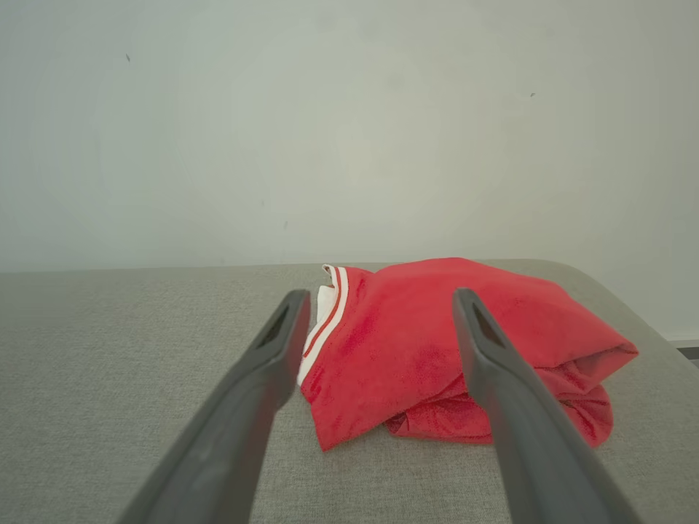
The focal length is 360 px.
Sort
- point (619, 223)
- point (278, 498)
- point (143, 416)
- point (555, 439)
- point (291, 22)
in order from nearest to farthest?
point (555, 439) < point (278, 498) < point (143, 416) < point (291, 22) < point (619, 223)

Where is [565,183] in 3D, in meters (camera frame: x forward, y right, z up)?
(0.547, 0.351, 0.128)

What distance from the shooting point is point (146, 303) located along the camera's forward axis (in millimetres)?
376

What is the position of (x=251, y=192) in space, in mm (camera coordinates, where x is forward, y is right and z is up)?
(572, -149, 106)

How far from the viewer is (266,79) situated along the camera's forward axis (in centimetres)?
50.1

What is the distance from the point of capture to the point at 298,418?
0.244m

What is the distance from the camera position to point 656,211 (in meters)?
0.564

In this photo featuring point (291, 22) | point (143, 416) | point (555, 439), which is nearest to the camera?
point (555, 439)

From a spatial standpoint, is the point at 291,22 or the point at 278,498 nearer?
the point at 278,498

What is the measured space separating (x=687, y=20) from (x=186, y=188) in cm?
77.3

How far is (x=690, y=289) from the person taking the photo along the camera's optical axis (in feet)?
2.065

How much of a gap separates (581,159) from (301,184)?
17.45 inches

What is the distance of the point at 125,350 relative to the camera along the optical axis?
311 millimetres

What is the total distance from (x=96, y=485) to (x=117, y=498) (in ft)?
0.059

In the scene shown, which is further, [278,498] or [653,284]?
[653,284]

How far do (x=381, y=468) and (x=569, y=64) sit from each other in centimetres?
56.3

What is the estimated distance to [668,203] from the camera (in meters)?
0.557

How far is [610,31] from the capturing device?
0.450m

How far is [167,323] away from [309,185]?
29.8 centimetres

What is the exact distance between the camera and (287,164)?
1.808ft

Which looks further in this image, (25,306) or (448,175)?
(448,175)

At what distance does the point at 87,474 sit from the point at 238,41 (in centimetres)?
48.9

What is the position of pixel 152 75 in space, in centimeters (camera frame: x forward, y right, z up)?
(50.5, -26.3, 25.1)
